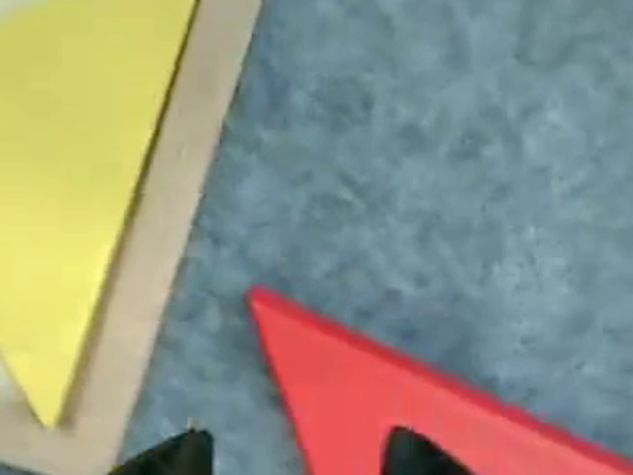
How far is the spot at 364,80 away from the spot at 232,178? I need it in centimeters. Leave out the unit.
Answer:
2.9
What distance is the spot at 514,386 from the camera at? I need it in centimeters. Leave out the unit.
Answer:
17.3
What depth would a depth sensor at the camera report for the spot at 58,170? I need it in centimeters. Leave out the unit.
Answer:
15.0
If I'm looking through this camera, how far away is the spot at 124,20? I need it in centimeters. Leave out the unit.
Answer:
14.4
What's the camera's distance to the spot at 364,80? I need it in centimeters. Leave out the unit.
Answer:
15.7
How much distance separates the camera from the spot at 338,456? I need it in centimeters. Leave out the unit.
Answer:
16.9
